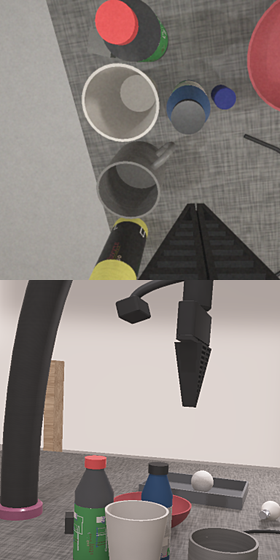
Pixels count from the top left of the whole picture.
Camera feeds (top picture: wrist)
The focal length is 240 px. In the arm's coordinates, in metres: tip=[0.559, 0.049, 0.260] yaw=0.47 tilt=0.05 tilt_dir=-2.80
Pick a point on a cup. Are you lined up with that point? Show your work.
Cup: pixel (120, 102)
Going straight down, the gripper lands at: (191, 122)
Gap right in the picture ≈ -0.102 m
Gap up in the picture ≈ 0.032 m
Picture right, in the arm's axes = (cos(yaw), sin(yaw)) = (cos(0.47), sin(0.47)) = (0.892, 0.453)
Picture up, in the arm's axes = (-sin(yaw), cos(yaw)) = (-0.453, 0.892)
Move = gap right · picture right + gap up · picture up = -0.102 · (0.892, 0.453) + 0.032 · (-0.453, 0.892) = (-0.105, -0.018) m
Target = tip + move = (0.559, 0.049) + (-0.105, -0.018) = (0.454, 0.031) m
Length of the move = √((-0.105)² + (-0.018)²) = 0.107 m
Lined up (within 0.02 m)? 0.107 ≥ 0.02, so no
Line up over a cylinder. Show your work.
Cylinder: pixel (223, 97)
Going straight down, the gripper lands at: (191, 122)
Gap right in the picture ≈ 0.039 m
Gap up in the picture ≈ 0.044 m
Picture right, in the arm's axes = (cos(yaw), sin(yaw)) = (cos(0.47), sin(0.47)) = (0.892, 0.453)
Picture up, in the arm's axes = (-sin(yaw), cos(yaw)) = (-0.453, 0.892)
Move = gap right · picture right + gap up · picture up = 0.039 · (0.892, 0.453) + 0.044 · (-0.453, 0.892) = (0.015, 0.057) m
Target = tip + move = (0.559, 0.049) + (0.015, 0.057) = (0.574, 0.106) m
Length of the move = √(0.015² + 0.057²) = 0.059 m
Lined up before the move (within 0.02 m)? 0.059 ≥ 0.02, so no
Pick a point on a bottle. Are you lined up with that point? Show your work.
Bottle: pixel (188, 109)
Going straight down, the gripper lands at: (191, 122)
Gap right in the picture ≈ -0.004 m
Gap up in the picture ≈ 0.047 m
Picture right, in the arm's axes = (cos(yaw), sin(yaw)) = (cos(0.47), sin(0.47)) = (0.892, 0.453)
Picture up, in the arm's axes = (-sin(yaw), cos(yaw)) = (-0.453, 0.892)
Move = gap right · picture right + gap up · picture up = -0.004 · (0.892, 0.453) + 0.047 · (-0.453, 0.892) = (-0.025, 0.040) m
Target = tip + move = (0.559, 0.049) + (-0.025, 0.040) = (0.534, 0.089) m
Length of the move = √((-0.025)² + 0.040²) = 0.047 m
Lined up (within 0.02 m)? 0.047 ≥ 0.02, so no
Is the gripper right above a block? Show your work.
Block: pixel (98, 44)
Going straight down, the gripper lands at: (191, 122)
Gap right in the picture ≈ -0.122 m
Gap up in the picture ≈ 0.109 m
Picture right, in the arm's axes = (cos(yaw), sin(yaw)) = (cos(0.47), sin(0.47)) = (0.892, 0.453)
Picture up, in the arm's axes = (-sin(yaw), cos(yaw)) = (-0.453, 0.892)
Move = gap right · picture right + gap up · picture up = -0.122 · (0.892, 0.453) + 0.109 · (-0.453, 0.892) = (-0.158, 0.042) m
Target = tip + move = (0.559, 0.049) + (-0.158, 0.042) = (0.401, 0.091) m
Length of the move = √((-0.158)² + 0.042²) = 0.163 m
Lined up (within 0.02 m)? 0.163 ≥ 0.02, so no
